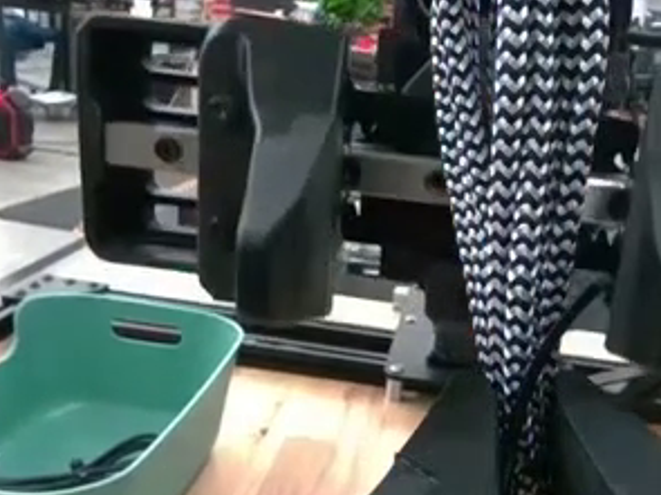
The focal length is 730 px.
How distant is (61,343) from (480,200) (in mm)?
458

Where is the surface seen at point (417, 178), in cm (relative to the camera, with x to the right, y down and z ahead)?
(2.1, -1.6, 16.9)

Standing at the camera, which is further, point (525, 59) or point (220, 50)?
point (220, 50)

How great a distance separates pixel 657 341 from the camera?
0.317ft

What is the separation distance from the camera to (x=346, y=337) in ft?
2.049

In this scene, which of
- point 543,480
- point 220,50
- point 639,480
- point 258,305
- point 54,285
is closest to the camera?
point 639,480

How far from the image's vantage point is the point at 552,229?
9.5cm

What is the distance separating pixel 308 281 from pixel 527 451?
51mm

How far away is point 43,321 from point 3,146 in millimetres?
4333

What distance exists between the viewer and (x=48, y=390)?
1.674 feet

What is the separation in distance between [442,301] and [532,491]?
0.102 m

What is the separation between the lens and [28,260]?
3.079 meters

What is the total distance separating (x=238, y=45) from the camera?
0.470 ft

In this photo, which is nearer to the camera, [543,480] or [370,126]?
[543,480]

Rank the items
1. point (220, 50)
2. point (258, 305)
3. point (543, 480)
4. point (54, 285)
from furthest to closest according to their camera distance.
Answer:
point (54, 285)
point (220, 50)
point (258, 305)
point (543, 480)

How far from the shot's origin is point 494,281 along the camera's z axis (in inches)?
3.85

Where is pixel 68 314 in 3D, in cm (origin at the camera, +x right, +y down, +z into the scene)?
(-16.5, 4.4, 50.8)

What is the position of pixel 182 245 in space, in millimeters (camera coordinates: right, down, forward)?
(-33, 0, 176)

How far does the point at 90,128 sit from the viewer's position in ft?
0.562

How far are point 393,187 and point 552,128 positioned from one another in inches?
3.06

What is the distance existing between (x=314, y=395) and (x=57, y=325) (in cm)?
18.0

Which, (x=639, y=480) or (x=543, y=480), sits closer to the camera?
(x=639, y=480)

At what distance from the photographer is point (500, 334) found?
0.096 m
